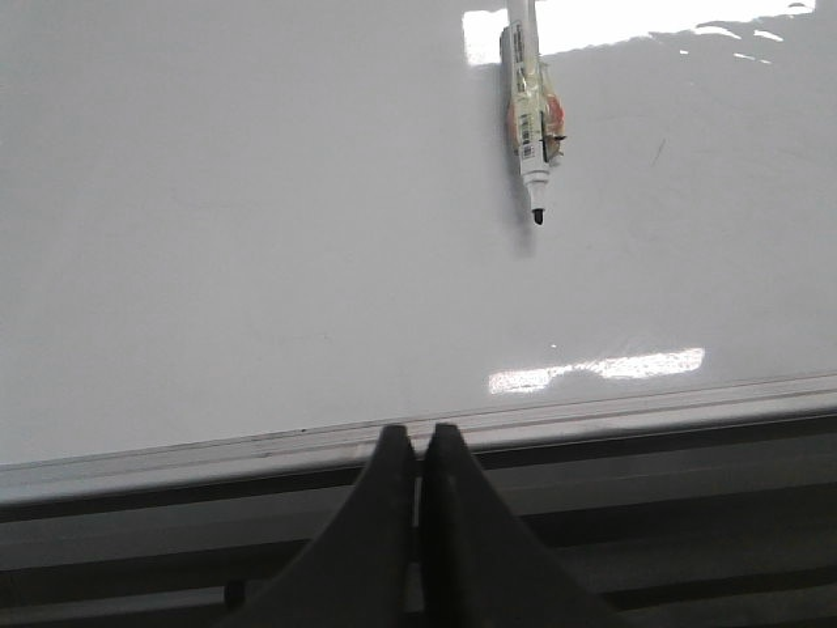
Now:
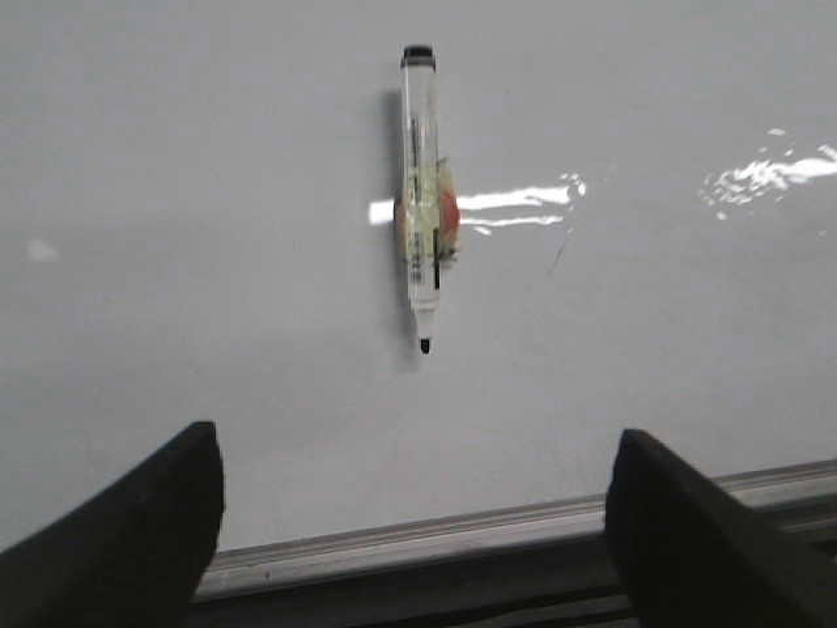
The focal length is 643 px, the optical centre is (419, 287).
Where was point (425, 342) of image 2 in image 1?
[538, 212]
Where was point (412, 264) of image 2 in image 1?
[523, 142]
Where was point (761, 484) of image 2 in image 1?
out of view
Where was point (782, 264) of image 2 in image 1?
out of view
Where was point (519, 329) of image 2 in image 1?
[628, 214]
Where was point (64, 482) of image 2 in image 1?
[220, 349]
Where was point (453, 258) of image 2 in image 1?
[559, 150]
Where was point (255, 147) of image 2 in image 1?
[386, 75]
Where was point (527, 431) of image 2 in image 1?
[647, 311]
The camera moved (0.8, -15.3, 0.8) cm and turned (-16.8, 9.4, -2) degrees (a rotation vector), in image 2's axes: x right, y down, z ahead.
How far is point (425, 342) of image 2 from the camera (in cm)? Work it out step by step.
In image 1: (538, 212)
Lens distortion: small
With the camera's turn undone = (538, 212) rotated by (16.8, -9.4, 2) degrees = (442, 14)
Shift in y = 14 - 342 = -328 px
Pixels from centre = 14 - 287 = -273 px
Depth = (focal length * move down - pixels from centre * move ahead) / shift = (643 * (-15.3) - (-273) * 0.8) / (-328) = (-9837.9 - (-218.4)) / (-328) = -9619.5 / (-328) = 29.3 cm
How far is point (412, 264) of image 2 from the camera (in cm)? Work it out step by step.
In image 1: (523, 142)
Lens distortion: small
With the camera's turn undone = (523, 142) rotated by (16.8, -9.4, 2) degrees = (431, -71)
Shift in y = -71 - 264 = -335 px
Pixels from centre = -71 - 287 = -358 px
Depth = (focal length * move down - pixels from centre * move ahead) / shift = (643 * (-15.3) - (-358) * 0.8) / (-335) = (-9837.9 - (-286.4)) / (-335) = -9551.5 / (-335) = 28.5 cm
